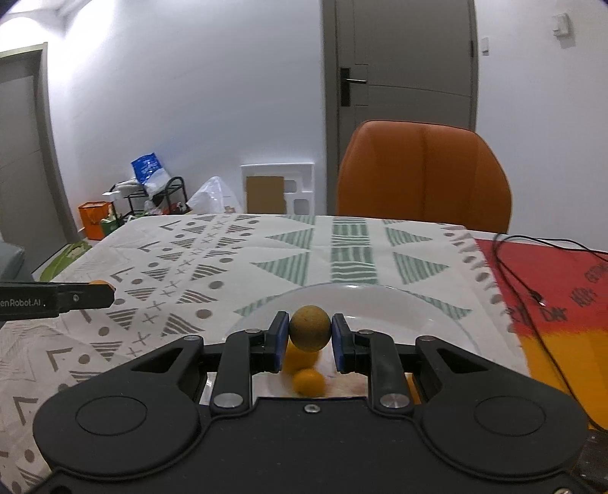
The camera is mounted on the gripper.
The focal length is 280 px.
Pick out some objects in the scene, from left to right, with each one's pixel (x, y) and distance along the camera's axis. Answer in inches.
1. orange box: [91, 213], 75.8 in
2. blue and white bag: [149, 171], 65.8 in
3. white plastic bag: [149, 208], 69.0 in
4. black metal rack: [176, 184], 71.5 in
5. white plastic bag: [214, 196], 63.5 in
6. brown cardboard piece: [265, 194], 68.2 in
7. brown leather chair: [388, 170], 26.6 in
8. white plate: [398, 314], 9.8 in
9. gray door: [406, 60], 49.6 in

